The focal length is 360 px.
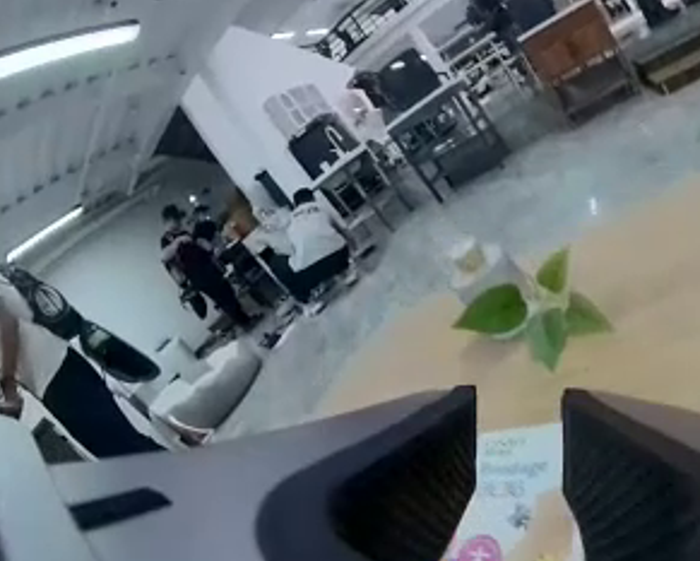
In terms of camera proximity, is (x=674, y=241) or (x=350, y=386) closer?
(x=674, y=241)

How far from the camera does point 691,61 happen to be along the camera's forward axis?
1.250 m

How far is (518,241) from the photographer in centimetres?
150.8

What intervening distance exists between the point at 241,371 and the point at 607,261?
9.143 feet

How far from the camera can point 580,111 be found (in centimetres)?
214.0

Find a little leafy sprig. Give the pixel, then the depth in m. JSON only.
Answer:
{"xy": [530, 302], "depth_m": 0.314}

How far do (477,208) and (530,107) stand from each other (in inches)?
43.74

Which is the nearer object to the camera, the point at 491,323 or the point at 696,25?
the point at 491,323

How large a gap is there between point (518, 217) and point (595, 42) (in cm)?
142.4

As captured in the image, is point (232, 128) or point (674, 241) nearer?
point (674, 241)

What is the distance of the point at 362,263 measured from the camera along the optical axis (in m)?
3.282

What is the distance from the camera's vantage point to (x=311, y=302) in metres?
3.347

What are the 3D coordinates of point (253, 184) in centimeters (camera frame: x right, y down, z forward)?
(-122.0, -113.2, 470.1)

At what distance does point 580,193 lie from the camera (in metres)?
1.382

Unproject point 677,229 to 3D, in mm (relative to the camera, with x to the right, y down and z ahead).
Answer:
(290, -37, 236)

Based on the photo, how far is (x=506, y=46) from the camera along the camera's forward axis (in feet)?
10.806

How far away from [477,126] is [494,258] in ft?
9.101

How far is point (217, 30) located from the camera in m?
3.446
